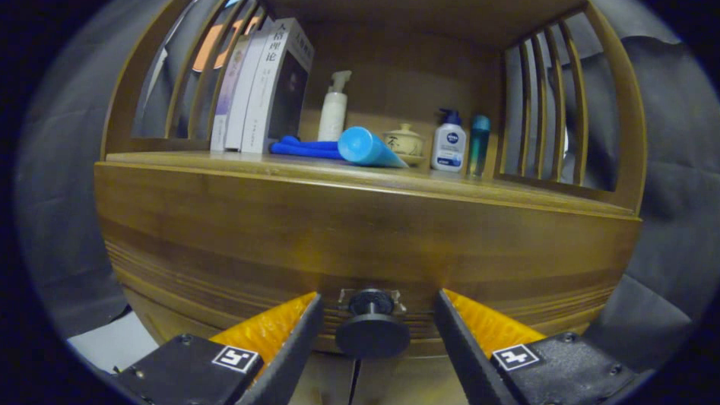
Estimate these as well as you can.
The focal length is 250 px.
Operator: Estimate how far the blue cloth near (302,147) lies from the closed drawer near (372,246) in the physical scene.
Robot: 254 mm
Operator: Tell me the distance between the camera and the pump bottle near (448,142).
Robot: 428 mm
Operator: Looking at this photo, would you say pixel (553,231) is nearer to the camera than the blue cloth near (302,147)? Return a boolean.
Robot: true
Operator: How far does the camera sit from the blue tube near (367,147)?
Robot: 197 mm
Operator: which is nearer, the lidded pot near (404,142) or the closed drawer near (372,246)
Robot: the closed drawer
Operator: Seen from the camera, which is farther off, pixel (490,238) or the teal bottle near (480,143)?
Robot: the teal bottle near (480,143)
Operator: Guess how far pixel (440,279) is from the lens.
Robot: 140 mm
Operator: From the camera, how far is pixel (379,278)?
Robot: 141 mm
